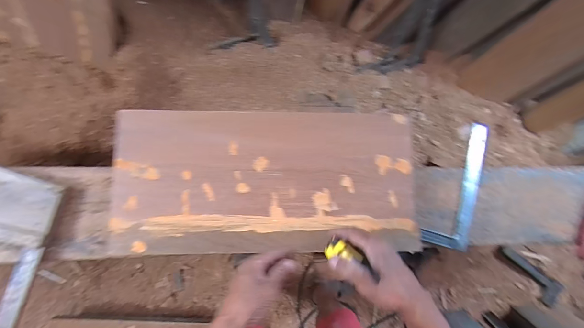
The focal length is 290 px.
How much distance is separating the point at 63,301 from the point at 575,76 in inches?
76.14

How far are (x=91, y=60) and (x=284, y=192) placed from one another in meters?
0.591

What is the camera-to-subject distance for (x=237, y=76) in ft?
2.705

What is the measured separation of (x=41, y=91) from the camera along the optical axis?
664mm

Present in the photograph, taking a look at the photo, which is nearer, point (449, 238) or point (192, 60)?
point (449, 238)

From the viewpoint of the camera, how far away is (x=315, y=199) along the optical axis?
56.5 cm

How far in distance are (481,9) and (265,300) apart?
90.8 cm

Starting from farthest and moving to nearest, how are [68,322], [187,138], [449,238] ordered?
[68,322] > [449,238] > [187,138]

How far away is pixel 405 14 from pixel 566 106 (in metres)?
0.714

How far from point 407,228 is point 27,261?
0.703 meters

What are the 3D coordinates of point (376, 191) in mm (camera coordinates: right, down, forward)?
(166, 54, 568)

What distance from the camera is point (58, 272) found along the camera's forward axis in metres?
1.124

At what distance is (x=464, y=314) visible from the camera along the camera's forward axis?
121.9cm

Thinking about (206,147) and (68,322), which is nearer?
(206,147)

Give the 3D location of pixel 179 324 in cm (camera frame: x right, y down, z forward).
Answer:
(-40.5, 57.8, 103.3)

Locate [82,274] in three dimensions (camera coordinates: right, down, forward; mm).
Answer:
(-812, 430, 1115)

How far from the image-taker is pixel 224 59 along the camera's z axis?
0.799 m

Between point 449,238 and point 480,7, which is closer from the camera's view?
point 449,238

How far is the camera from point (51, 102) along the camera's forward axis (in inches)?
26.35

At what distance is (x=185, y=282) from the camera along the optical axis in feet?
3.843

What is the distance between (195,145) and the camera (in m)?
0.557

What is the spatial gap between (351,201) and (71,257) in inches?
21.42

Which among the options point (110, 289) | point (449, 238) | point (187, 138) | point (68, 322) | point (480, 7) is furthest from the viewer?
point (110, 289)
